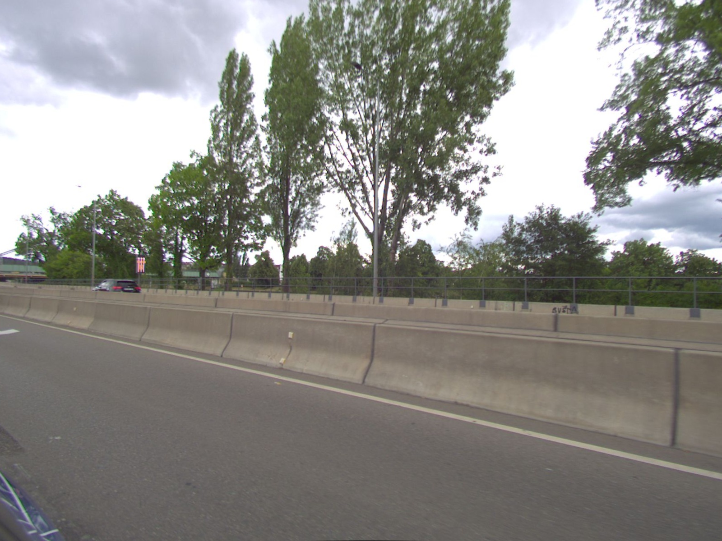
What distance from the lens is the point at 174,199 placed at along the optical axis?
37.6 m

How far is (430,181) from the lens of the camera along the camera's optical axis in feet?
83.3

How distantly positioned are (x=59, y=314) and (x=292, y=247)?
60.3ft

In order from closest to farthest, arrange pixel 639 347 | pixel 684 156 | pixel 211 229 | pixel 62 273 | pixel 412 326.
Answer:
1. pixel 639 347
2. pixel 412 326
3. pixel 684 156
4. pixel 211 229
5. pixel 62 273

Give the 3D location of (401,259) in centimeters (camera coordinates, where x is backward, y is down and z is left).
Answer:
(-3150, -73, -288)

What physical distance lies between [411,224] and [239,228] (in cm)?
1557

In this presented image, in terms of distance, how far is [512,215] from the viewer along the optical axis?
91.9 feet

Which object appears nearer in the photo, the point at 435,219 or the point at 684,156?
the point at 684,156

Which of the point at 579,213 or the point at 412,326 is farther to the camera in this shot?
the point at 579,213

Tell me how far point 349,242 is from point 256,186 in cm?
921

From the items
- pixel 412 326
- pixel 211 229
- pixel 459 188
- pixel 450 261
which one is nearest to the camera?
pixel 412 326

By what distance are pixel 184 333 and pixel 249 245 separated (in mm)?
32432

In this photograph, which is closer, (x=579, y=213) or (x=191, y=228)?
(x=579, y=213)

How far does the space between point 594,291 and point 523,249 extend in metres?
5.15

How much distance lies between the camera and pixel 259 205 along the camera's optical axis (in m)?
38.4

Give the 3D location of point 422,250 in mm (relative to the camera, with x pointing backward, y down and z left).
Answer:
(-33294, -1447, -4532)

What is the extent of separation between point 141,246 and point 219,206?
2601cm

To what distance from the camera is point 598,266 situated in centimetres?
2306

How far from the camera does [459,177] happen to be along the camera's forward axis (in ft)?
79.7

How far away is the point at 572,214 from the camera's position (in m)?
24.5

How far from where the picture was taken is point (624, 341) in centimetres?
432

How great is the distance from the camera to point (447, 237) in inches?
1187

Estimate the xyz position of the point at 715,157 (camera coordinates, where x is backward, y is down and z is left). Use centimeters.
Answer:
(-1722, -427, -1378)
